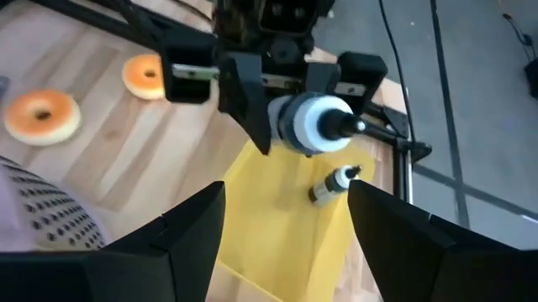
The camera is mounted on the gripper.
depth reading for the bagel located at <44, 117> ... 36.8 centimeters
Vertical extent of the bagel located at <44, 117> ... 3.0 centimeters
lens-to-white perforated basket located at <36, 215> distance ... 18.4 centimeters
